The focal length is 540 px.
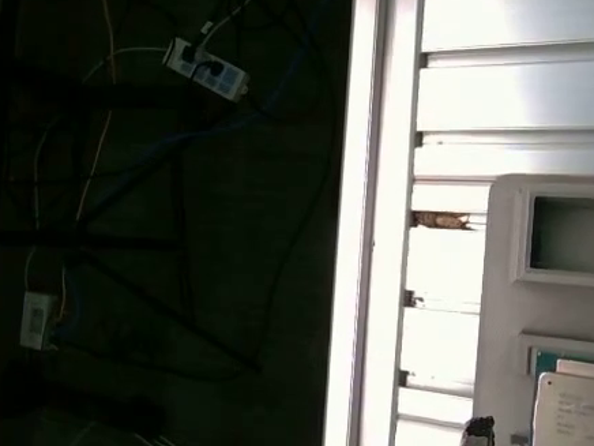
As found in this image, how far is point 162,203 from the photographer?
1188 mm

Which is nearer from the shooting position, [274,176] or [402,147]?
[402,147]

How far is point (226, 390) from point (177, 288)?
0.790ft

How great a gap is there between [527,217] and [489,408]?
0.277 feet

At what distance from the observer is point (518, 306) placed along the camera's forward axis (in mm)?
230

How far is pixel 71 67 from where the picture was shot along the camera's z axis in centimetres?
131.7

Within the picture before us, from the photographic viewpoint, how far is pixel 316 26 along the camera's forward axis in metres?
1.069

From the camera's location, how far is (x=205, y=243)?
114.4 centimetres

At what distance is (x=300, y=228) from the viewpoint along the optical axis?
1.063 meters

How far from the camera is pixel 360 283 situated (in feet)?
0.806

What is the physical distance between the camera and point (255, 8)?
3.682 feet

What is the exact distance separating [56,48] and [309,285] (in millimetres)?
872

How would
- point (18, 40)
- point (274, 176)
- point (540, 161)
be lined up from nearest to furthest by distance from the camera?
1. point (540, 161)
2. point (274, 176)
3. point (18, 40)

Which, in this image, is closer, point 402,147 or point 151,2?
point 402,147

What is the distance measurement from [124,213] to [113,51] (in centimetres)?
37.9

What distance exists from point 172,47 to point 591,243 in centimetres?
111.4

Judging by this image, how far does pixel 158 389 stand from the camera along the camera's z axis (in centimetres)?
117.5

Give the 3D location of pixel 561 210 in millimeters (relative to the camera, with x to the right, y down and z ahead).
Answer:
(110, -5, 222)

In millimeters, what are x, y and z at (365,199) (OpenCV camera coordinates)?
(32, -11, 250)

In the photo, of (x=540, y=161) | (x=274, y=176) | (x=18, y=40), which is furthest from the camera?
(x=18, y=40)

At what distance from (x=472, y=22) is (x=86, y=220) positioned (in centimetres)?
117.6

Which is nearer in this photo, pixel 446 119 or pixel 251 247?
pixel 446 119

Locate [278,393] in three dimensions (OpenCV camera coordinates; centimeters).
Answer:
(-3.7, 34.0, 106.6)
